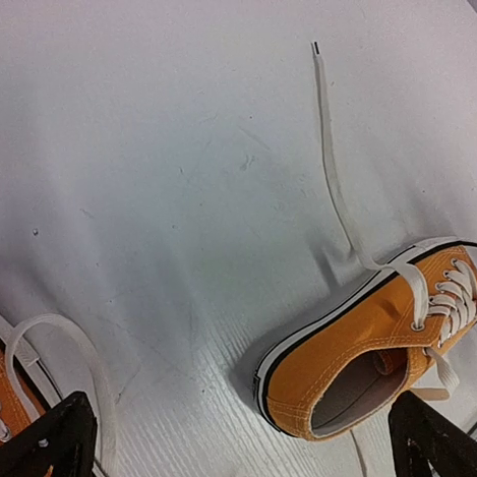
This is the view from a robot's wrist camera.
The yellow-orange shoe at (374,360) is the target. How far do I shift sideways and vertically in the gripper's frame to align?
Move 9.6 centimeters to the right and 9.7 centimeters down.
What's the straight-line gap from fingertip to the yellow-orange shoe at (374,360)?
17.6 centimeters in a straight line.
